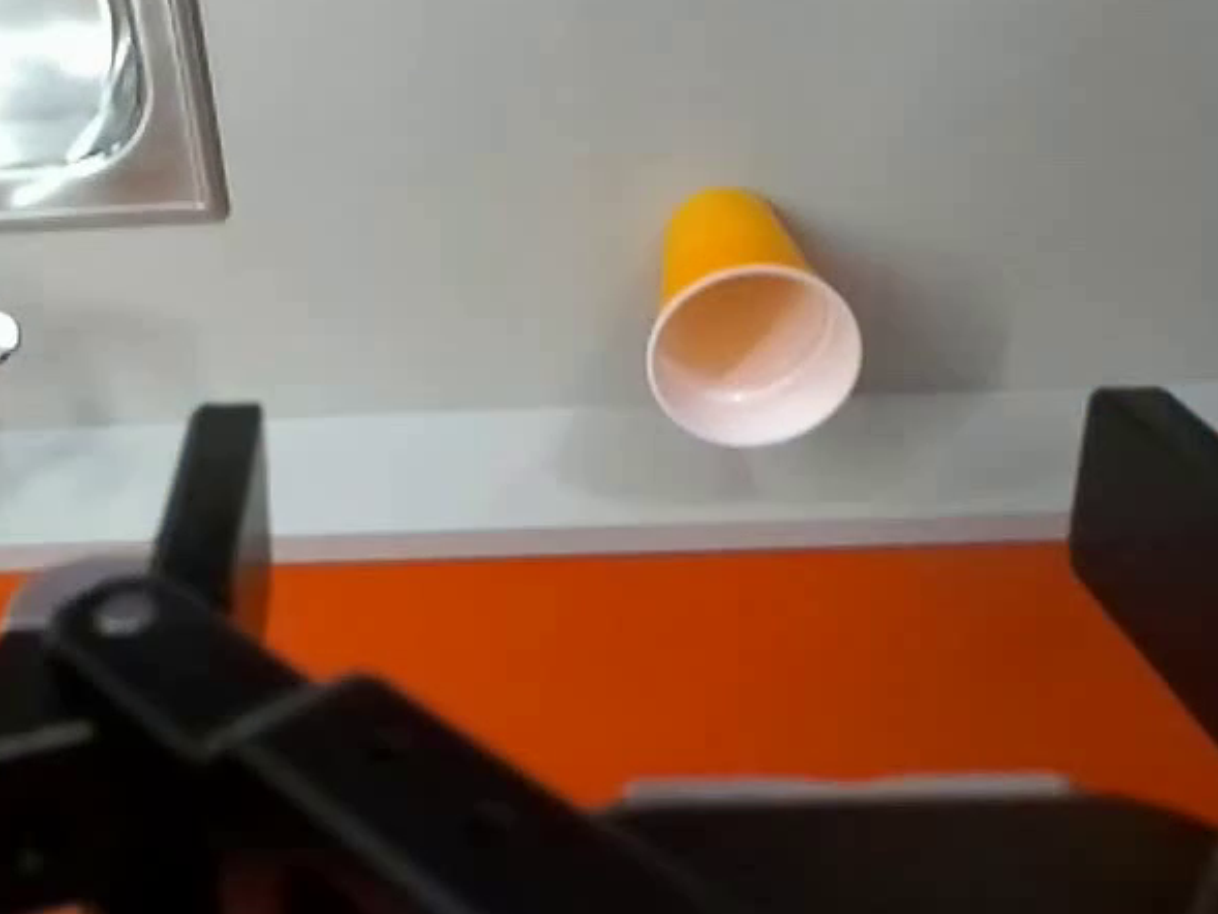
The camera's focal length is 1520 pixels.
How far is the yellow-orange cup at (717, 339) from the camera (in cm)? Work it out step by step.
Actual span ≈ 9.0 cm
Edge pixels: (652, 390), (809, 268)
Apparent span = sqrt((809 - 652)^2 + (390 - 268)^2) = 199 px
Distance from the camera = focal length * actual span / apparent span = 1520 * 9.0 / 199 = 68.7 cm
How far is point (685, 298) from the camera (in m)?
0.664
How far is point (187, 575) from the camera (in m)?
0.125
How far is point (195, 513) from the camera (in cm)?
13.3
